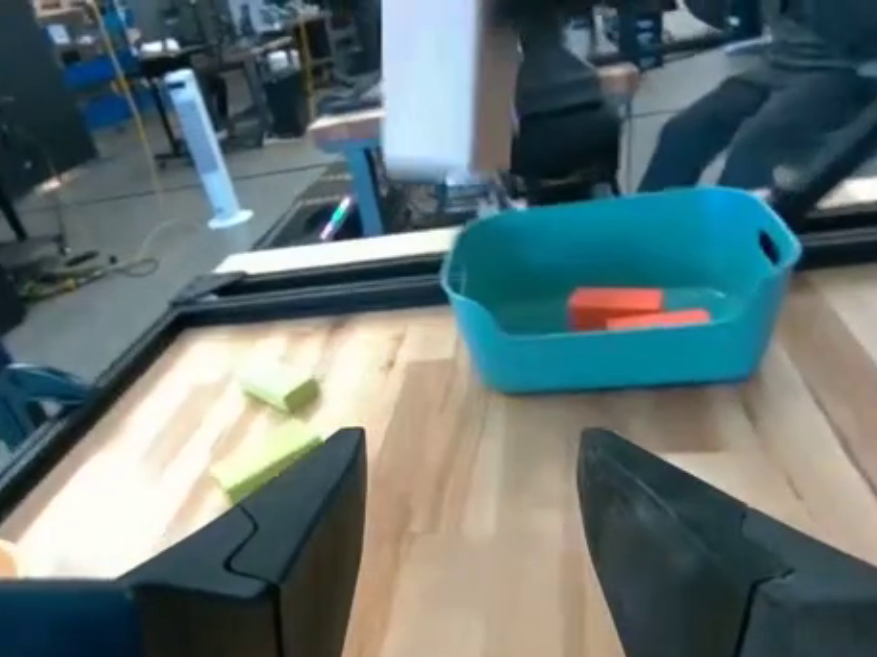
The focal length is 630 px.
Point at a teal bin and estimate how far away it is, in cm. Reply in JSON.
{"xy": [701, 243], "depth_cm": 44.6}
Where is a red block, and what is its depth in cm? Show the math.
Position in the image: (595, 304)
Endpoints: (568, 309), (660, 309)
Span in the image = 660 - 568 = 92 px
True span ≈ 6.0 cm
Depth = focal length · true span / span in the image = 630 · 6.0 / 92 = 41.1 cm
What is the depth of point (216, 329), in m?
0.589
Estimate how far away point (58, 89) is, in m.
4.164
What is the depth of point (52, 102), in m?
4.098
